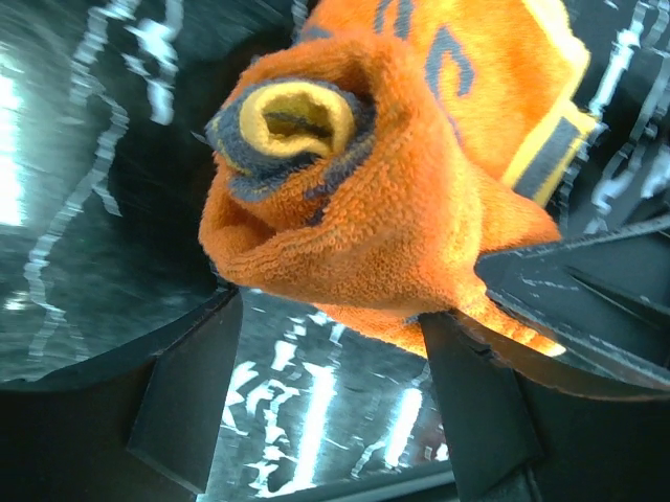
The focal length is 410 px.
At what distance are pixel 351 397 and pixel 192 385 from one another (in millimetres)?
116

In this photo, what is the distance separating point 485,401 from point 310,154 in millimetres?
69

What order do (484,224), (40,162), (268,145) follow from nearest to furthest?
(268,145) < (40,162) < (484,224)

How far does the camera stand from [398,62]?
0.089m

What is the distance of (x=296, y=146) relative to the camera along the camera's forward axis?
0.094m

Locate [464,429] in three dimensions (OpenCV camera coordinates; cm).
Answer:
(3.3, 4.6, 10.6)

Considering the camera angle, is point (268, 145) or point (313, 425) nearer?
point (268, 145)

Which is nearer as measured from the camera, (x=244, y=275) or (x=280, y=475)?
(x=244, y=275)

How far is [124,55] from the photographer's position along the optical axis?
0.112 metres

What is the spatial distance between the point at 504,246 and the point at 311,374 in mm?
100

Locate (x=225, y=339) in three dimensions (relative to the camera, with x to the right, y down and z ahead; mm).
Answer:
(-36, 27, 131)

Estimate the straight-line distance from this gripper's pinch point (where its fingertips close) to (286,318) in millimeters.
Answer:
27

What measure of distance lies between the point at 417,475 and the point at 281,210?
228 mm

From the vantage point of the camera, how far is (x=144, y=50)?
11.3cm

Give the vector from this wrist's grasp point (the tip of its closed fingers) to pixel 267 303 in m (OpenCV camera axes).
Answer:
(-0.025, 0.000, 0.012)

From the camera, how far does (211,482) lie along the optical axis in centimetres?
18.8

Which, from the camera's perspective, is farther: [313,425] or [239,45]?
[313,425]

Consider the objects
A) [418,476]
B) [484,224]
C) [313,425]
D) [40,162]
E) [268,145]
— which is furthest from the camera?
[418,476]

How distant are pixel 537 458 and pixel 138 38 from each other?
13.6 centimetres

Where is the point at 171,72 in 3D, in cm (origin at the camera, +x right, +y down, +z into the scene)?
(-4.8, -5.3, 11.8)

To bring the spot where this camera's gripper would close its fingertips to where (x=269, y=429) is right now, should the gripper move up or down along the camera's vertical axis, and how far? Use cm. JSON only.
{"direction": "down", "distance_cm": 6.2}

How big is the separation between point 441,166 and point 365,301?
4.2 centimetres

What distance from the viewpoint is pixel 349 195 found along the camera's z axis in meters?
0.092

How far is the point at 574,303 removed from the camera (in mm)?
139

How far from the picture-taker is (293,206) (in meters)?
0.097

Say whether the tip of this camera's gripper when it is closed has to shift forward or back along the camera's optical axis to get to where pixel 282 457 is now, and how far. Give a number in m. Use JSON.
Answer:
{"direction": "forward", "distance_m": 0.050}

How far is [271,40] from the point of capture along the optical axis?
0.409 feet
